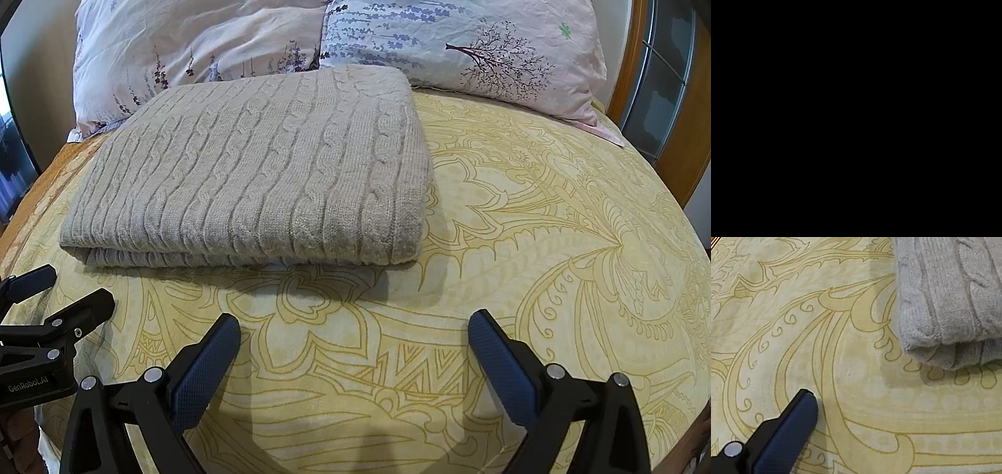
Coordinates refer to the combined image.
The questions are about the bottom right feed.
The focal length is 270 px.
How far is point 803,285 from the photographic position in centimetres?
16.9

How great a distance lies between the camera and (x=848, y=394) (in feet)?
0.417

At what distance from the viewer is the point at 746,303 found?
17.4cm

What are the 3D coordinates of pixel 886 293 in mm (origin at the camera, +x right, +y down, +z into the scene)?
(17, -36, 151)

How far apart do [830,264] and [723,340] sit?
89 millimetres

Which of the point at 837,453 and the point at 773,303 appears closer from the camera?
the point at 837,453

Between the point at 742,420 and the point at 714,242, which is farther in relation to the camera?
the point at 714,242

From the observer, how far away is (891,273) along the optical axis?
159 mm

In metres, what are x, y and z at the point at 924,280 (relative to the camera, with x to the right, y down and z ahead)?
(0.027, -0.030, 0.101)

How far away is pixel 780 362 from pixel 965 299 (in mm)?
100

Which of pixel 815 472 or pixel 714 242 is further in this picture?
pixel 714 242

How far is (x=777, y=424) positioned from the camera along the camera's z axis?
0.314 feet

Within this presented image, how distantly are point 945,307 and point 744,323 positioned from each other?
128mm

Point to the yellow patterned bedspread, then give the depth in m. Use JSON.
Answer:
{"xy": [791, 297], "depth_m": 0.165}

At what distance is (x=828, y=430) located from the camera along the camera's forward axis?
121mm

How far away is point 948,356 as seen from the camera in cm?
11.0

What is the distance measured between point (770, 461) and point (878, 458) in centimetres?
4.7

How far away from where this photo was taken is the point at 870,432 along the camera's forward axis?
0.116m
